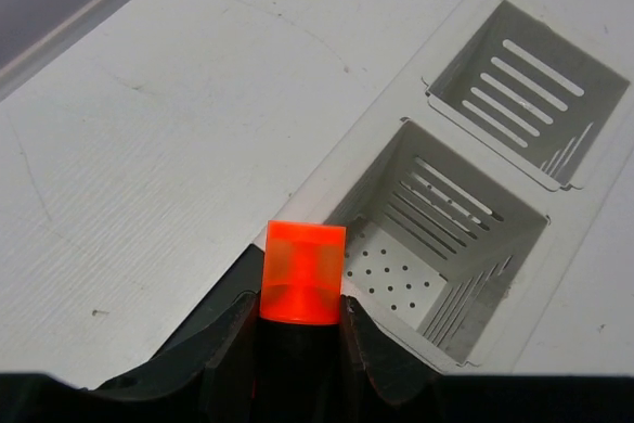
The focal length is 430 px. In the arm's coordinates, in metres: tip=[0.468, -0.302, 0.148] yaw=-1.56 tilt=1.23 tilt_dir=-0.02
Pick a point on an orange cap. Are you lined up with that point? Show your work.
Orange cap: pixel (300, 277)
Spot straight below the gripper: (298, 306)
Gap right in the picture ≈ -0.001 m
Gap up in the picture ≈ 0.005 m
Picture right, in the arm's axes = (cos(yaw), sin(yaw)) = (cos(-1.56), sin(-1.56)) = (0.011, -1.000)
Picture up, in the arm's axes = (-sin(yaw), cos(yaw)) = (1.000, 0.011)
Move = gap right * picture right + gap up * picture up = -0.001 * (0.011, -1.000) + 0.005 * (1.000, 0.011) = (0.005, 0.001) m
Goal = tip + move = (0.468, -0.302) + (0.005, 0.001) = (0.473, -0.301) m
Length of the move = sqrt(0.005^2 + 0.001^2) = 0.005 m
Lined up (within 0.02 m)? 0.005 < 0.02, so yes
